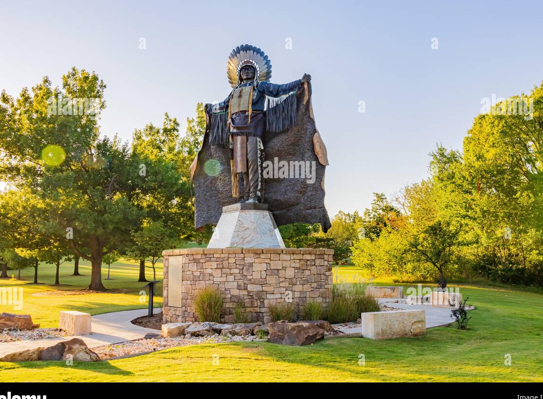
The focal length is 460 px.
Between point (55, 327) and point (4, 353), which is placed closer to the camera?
point (4, 353)

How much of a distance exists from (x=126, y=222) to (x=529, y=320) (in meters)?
20.5

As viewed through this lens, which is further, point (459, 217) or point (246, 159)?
point (459, 217)

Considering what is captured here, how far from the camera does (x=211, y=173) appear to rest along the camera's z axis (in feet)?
46.8

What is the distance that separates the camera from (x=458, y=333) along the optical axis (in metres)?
9.75

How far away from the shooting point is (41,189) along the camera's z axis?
80.2ft

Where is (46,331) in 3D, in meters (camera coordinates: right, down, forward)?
(-5.11, 3.01, 10.79)

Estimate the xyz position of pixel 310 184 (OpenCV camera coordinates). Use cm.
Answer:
(112, -44, 1309)

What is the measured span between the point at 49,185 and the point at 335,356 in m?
21.4

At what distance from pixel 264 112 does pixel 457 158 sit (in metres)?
27.5

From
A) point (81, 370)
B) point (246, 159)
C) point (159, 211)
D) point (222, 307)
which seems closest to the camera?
point (81, 370)

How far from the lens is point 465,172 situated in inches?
1213

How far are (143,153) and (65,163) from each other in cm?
563

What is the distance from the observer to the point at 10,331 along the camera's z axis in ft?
35.2

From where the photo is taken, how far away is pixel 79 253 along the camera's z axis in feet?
93.7

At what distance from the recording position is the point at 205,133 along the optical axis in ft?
46.3

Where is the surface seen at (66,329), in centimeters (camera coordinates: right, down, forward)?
(-473, 300, 1092)

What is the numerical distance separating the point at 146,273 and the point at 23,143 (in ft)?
109

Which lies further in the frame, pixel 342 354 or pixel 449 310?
pixel 449 310

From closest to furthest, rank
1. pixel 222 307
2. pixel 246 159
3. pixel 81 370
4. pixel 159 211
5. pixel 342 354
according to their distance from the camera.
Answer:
pixel 81 370, pixel 342 354, pixel 222 307, pixel 246 159, pixel 159 211

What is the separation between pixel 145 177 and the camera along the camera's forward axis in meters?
27.1

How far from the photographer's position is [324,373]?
6014 mm

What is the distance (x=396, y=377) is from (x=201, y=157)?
10003 millimetres
